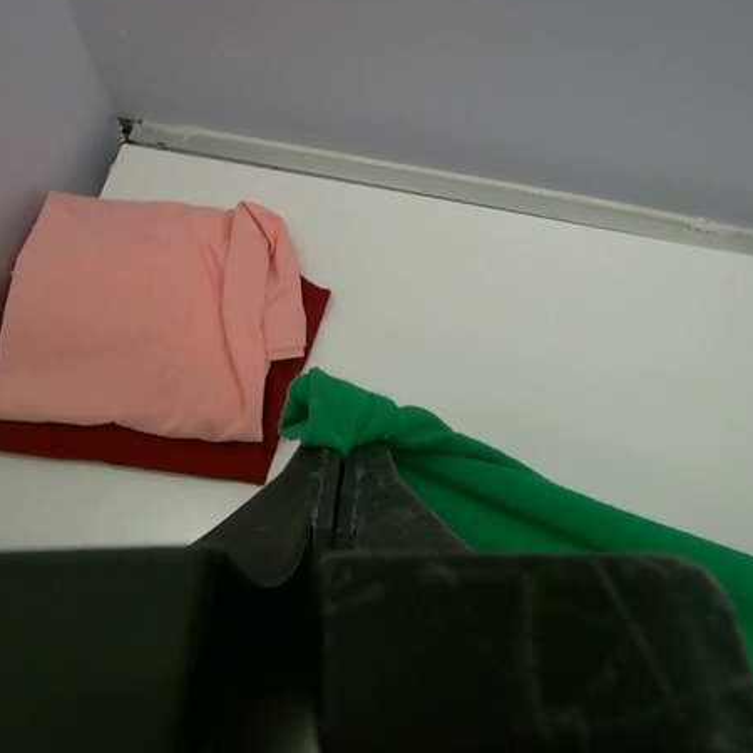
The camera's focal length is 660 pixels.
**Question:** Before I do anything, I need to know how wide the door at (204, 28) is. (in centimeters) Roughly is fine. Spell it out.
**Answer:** can't see any door

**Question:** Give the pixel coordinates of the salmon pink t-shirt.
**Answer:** (146, 310)

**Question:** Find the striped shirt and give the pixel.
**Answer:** not in frame

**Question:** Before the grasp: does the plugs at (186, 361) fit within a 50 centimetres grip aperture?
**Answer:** not in this picture

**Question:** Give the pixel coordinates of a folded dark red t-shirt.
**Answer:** (121, 447)

